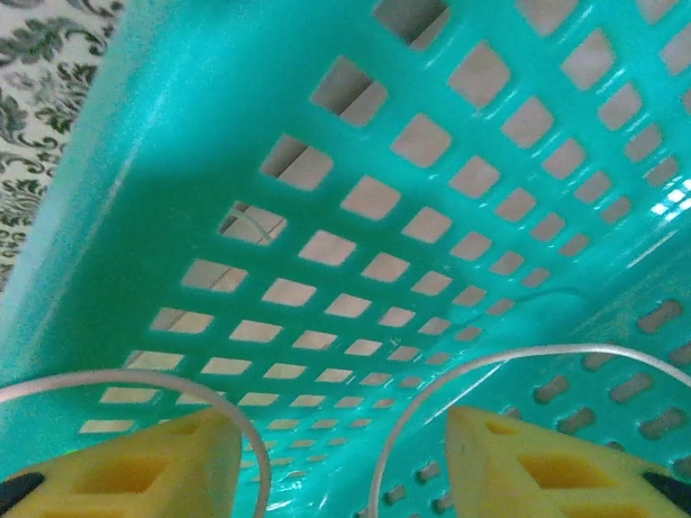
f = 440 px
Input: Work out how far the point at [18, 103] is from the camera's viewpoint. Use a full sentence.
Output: The photo places the point at [18, 103] at a depth of 14.2 cm.
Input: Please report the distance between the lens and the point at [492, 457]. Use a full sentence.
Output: Looking through the camera, the point at [492, 457] is about 6.9 cm away.
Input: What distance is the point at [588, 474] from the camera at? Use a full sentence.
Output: The point at [588, 474] has a depth from the camera of 6.8 cm.
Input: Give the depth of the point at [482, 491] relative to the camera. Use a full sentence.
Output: The camera depth at the point at [482, 491] is 7.2 cm.
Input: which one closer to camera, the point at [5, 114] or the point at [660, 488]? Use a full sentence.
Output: In the comparison between the point at [5, 114] and the point at [660, 488], the closer to the camera is the point at [660, 488].
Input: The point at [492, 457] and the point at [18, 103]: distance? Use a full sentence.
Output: The vector from the point at [492, 457] to the point at [18, 103] has a length of 17.0 cm.
